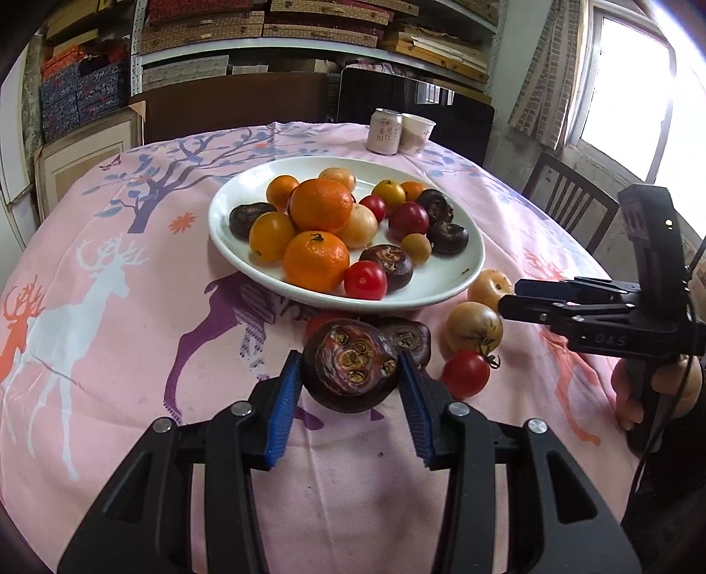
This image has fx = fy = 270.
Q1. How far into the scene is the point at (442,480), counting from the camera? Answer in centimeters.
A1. The point at (442,480) sits about 11.4 cm away.

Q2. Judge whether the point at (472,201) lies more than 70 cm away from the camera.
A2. No

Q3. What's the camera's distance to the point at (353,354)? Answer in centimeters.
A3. Roughly 10.8 cm.

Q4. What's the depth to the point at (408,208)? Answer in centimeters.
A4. 23.4 cm, roughly.

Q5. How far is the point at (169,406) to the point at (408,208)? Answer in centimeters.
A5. Approximately 24.0 cm.

